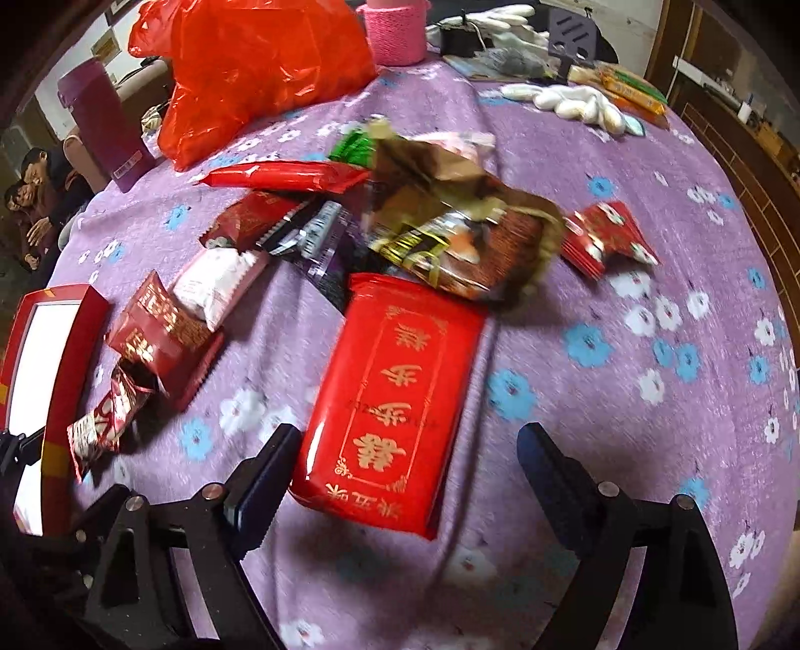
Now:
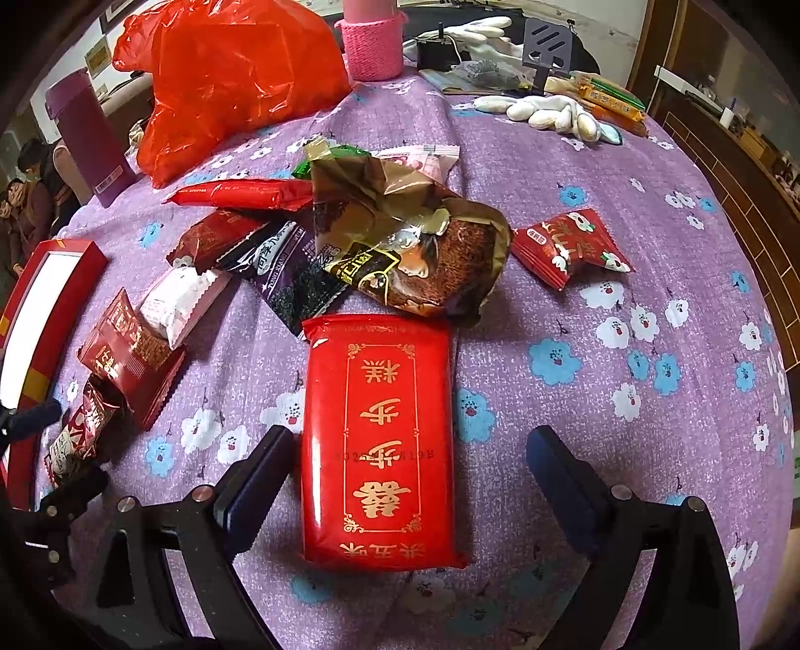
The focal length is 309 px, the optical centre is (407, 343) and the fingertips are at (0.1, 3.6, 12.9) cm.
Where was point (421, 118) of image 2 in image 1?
[451, 104]
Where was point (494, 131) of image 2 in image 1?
[523, 120]
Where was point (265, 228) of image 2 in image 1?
[305, 210]
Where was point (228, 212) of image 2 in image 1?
[266, 194]
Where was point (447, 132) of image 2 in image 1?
[480, 120]
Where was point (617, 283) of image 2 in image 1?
[644, 274]
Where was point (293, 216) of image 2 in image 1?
[336, 198]
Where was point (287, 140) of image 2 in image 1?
[317, 123]
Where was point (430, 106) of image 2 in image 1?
[460, 93]
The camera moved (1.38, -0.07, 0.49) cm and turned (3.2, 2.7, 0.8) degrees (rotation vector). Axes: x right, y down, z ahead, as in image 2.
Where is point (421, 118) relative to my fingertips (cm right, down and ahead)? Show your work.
Same point in image 1: (451, 104)
Lens distortion: too large to triangulate
Depth ≈ 21.4 cm
Right of the camera ≈ 1.2 cm
Down from the camera ≈ -19.5 cm
Offset = (right, down, depth) − fingertips = (1.2, -19.5, 21.4) − (0.1, 3.6, 12.9) = (1.1, -23.1, 8.5) cm
Between the fingers? no
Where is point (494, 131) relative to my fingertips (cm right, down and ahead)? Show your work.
Same point in image 1: (523, 120)
Lens distortion: too large to triangulate
Depth ≈ 21.2 cm
Right of the camera ≈ 7.5 cm
Down from the camera ≈ -18.3 cm
Offset = (right, down, depth) − fingertips = (7.5, -18.3, 21.2) − (0.1, 3.6, 12.9) = (7.4, -21.9, 8.3) cm
Between the fingers? no
